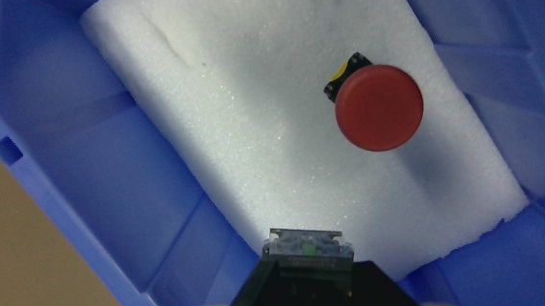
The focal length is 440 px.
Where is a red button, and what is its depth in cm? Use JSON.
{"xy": [379, 100], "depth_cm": 19.0}
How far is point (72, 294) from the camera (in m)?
0.35
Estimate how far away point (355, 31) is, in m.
0.26
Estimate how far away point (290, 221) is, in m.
0.29
